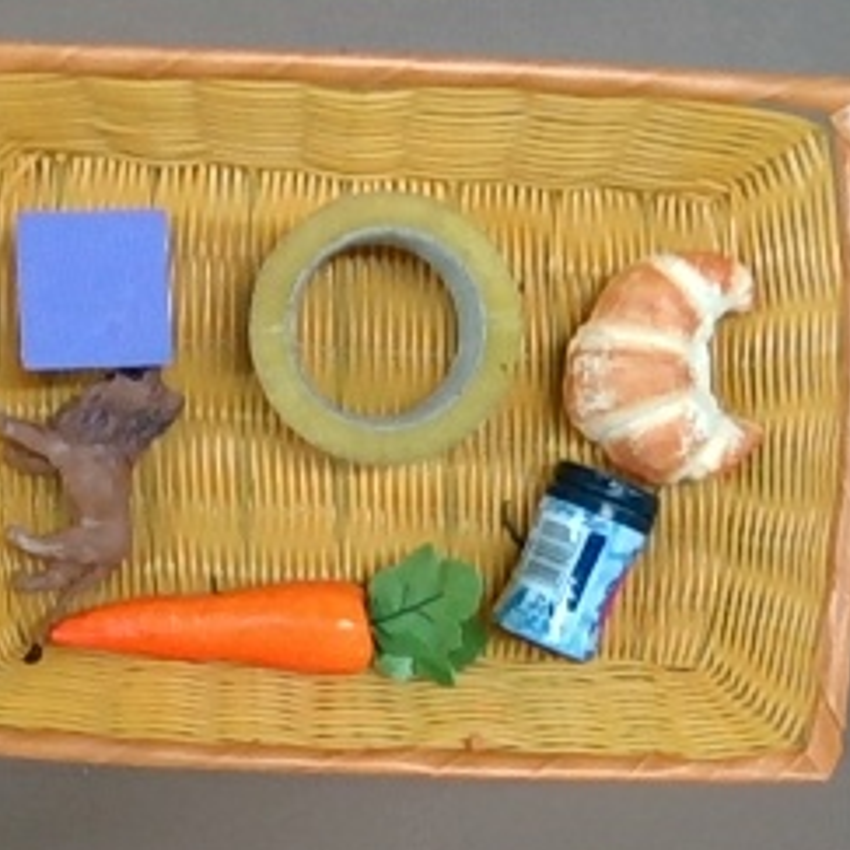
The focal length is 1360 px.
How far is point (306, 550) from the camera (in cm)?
61.0
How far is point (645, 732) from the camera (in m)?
0.579
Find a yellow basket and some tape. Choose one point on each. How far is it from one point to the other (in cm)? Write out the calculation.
Yellow basket: at (592, 169), depth ~ 57.9 cm
Tape: at (421, 229), depth ~ 56.4 cm
Gap across the image ~ 8.1 cm
Depth gap = 57.9 - 56.4 = 1.5 cm
Straight-line distance = sqrt(gap across the image**2 + depth gap**2) = sqrt(8.1**2 + 1.5**2) = 8.2 cm
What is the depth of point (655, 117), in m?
0.543
